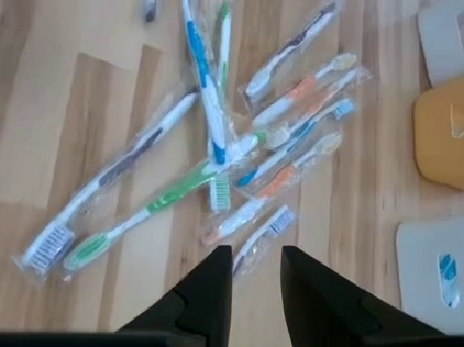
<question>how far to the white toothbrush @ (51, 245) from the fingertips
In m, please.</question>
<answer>0.151 metres.</answer>
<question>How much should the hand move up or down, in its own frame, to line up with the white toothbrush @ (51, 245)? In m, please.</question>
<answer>0.044 metres down.</answer>
